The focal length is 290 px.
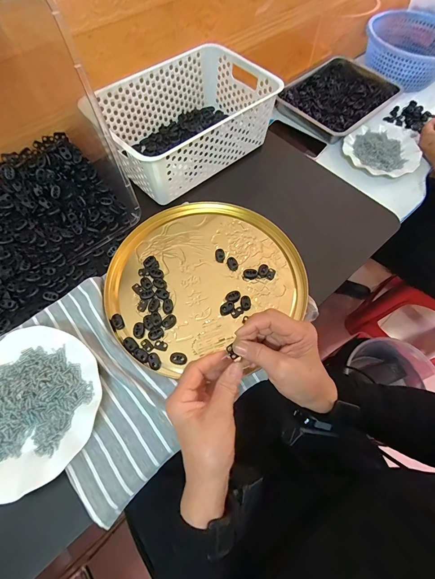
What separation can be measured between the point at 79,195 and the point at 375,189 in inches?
25.18

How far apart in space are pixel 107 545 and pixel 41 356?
0.615m

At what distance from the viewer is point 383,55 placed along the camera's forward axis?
2.738 ft

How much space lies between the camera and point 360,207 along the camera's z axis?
566 mm

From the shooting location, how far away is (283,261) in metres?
0.460

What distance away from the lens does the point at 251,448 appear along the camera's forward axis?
1.154 ft

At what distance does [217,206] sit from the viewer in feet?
1.649

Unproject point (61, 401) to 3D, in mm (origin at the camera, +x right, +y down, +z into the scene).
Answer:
(-192, 138, 354)

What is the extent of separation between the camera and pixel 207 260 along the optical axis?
0.459m

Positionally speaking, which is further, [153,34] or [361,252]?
[361,252]

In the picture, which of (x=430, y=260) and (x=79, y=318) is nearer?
(x=79, y=318)

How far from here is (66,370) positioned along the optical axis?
0.366m

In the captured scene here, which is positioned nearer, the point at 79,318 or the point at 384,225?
the point at 79,318

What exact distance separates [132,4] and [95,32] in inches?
3.13

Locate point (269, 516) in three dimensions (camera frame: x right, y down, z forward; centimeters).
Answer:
(5.8, 25.2, 31.8)

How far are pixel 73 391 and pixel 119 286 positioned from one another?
0.159 m

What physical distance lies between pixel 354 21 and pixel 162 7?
77.1cm

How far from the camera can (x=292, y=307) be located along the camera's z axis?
1.397 feet

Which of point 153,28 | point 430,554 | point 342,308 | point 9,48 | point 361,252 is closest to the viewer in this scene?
point 430,554

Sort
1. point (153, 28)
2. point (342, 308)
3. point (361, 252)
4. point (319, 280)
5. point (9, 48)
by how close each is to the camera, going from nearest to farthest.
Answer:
point (9, 48)
point (153, 28)
point (361, 252)
point (319, 280)
point (342, 308)

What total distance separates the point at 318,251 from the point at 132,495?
2.041 ft

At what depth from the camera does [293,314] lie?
419 millimetres

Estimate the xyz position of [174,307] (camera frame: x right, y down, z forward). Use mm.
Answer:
(-63, 27, 423)
